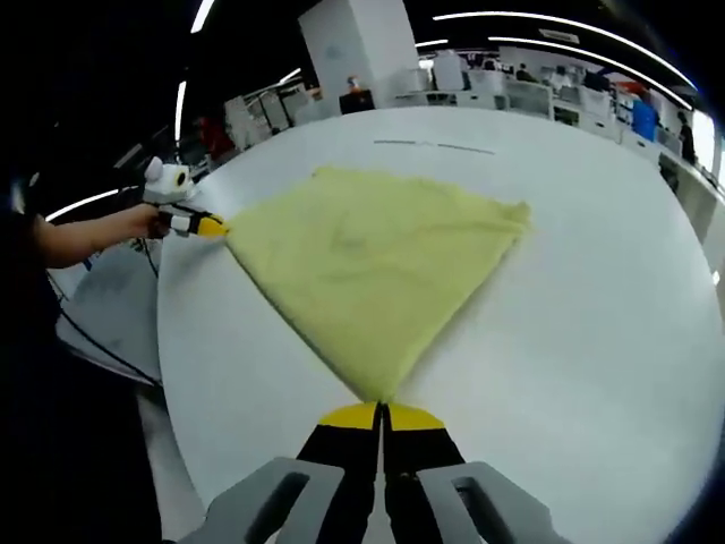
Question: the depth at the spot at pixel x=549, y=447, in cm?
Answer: 8.1 centimetres from the camera.

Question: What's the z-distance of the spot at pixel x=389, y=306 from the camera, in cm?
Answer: It's roughly 16.2 centimetres from the lens.

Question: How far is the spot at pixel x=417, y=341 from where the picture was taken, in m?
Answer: 0.140 metres.

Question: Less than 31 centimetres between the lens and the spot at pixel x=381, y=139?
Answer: no

